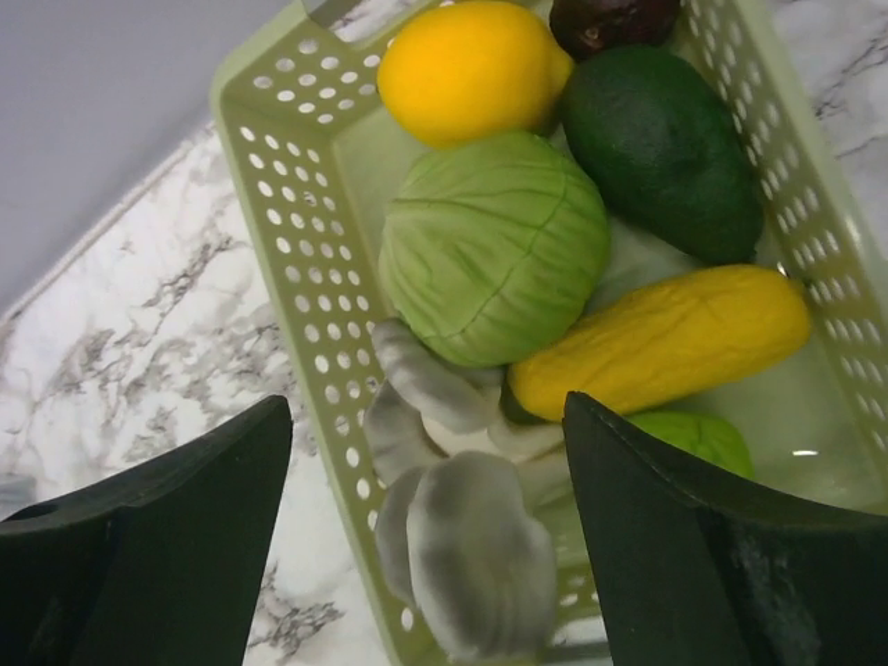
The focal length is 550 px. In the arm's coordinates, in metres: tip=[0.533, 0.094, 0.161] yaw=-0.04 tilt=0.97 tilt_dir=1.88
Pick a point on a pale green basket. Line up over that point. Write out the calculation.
Pale green basket: pixel (319, 156)
Going straight down, the gripper lands at: (535, 384)
Offset right in the picture ≈ -0.127 m
Offset up in the picture ≈ 0.124 m
Picture right, in the arm's axes = (cos(yaw), sin(yaw)) = (cos(-0.04), sin(-0.04)) = (0.999, -0.040)
Picture up, in the arm's axes = (-sin(yaw), cos(yaw)) = (0.040, 0.999)
Move = offset right · picture right + offset up · picture up = -0.127 · (0.999, -0.040) + 0.124 · (0.040, 0.999) = (-0.122, 0.129) m
Goal = tip + move = (0.533, 0.094) + (-0.122, 0.129) = (0.411, 0.223) m
Length of the move = √((-0.122)² + 0.129²) = 0.178 m
Lined up before moving (within 0.02 m)? 0.178 ≥ 0.02, so no
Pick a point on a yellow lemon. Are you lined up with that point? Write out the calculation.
Yellow lemon: pixel (473, 70)
Going straight down, the gripper lands at: (535, 384)
Offset right in the picture ≈ -0.015 m
Offset up in the picture ≈ 0.129 m
Picture right, in the arm's axes = (cos(yaw), sin(yaw)) = (cos(-0.04), sin(-0.04)) = (0.999, -0.040)
Picture up, in the arm's axes = (-sin(yaw), cos(yaw)) = (0.040, 0.999)
Move = offset right · picture right + offset up · picture up = -0.015 · (0.999, -0.040) + 0.129 · (0.040, 0.999) = (-0.010, 0.129) m
Goal = tip + move = (0.533, 0.094) + (-0.010, 0.129) = (0.523, 0.223) m
Length of the move = √((-0.010)² + 0.129²) = 0.129 m
Lined up (within 0.02 m)? 0.129 ≥ 0.02, so no
